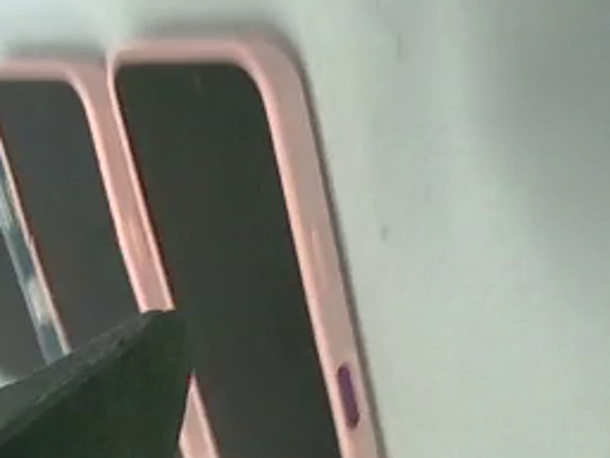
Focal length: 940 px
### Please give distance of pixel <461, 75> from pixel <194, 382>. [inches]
6.4 in

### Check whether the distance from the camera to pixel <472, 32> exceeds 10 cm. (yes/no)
yes

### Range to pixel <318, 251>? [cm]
24.8 cm

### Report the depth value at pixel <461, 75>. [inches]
7.7 in

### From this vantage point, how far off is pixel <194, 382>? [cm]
31.7 cm

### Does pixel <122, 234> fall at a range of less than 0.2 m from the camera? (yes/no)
no

